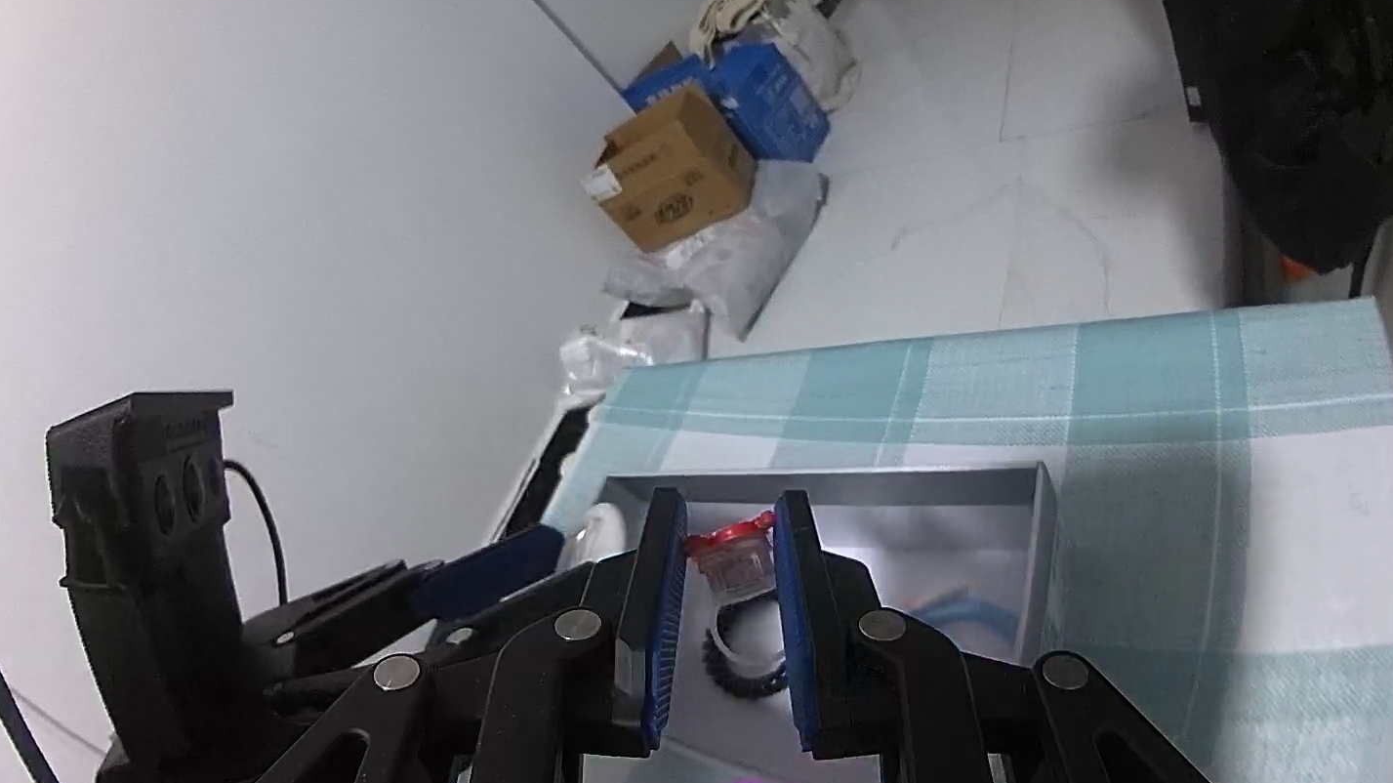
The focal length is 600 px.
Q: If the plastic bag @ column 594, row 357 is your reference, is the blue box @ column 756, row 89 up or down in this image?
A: up
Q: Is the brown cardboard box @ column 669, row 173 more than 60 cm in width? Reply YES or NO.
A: NO.
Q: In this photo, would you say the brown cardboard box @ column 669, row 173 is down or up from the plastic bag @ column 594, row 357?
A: up
